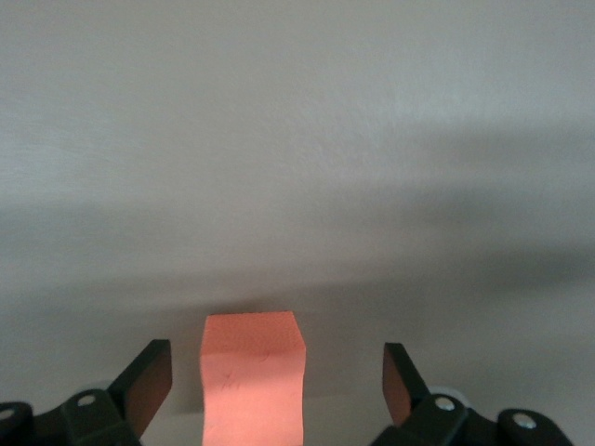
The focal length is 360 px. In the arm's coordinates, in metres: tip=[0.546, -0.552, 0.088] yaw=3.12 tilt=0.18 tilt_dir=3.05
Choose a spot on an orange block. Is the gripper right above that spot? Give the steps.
Orange block: pixel (253, 352)
Where the gripper would land: (263, 304)
Offset right in the picture ≈ -0.010 m
Offset up in the picture ≈ -0.008 m
Picture right, in the arm's axes = (cos(yaw), sin(yaw)) = (cos(3.12), sin(3.12)) = (-1.000, 0.022)
Picture up, in the arm's axes = (-sin(yaw), cos(yaw)) = (-0.022, -1.000)
Move = offset right * picture right + offset up * picture up = -0.010 * (-1.000, 0.022) + (-0.008) * (-0.022, -1.000) = (0.010, 0.008) m
Goal = tip + move = (0.546, -0.552) + (0.010, 0.008) = (0.556, -0.544) m
Length of the move = sqrt(0.010^2 + 0.008^2) = 0.013 m
Lined up (within 0.02 m)? 0.013 < 0.02, so yes
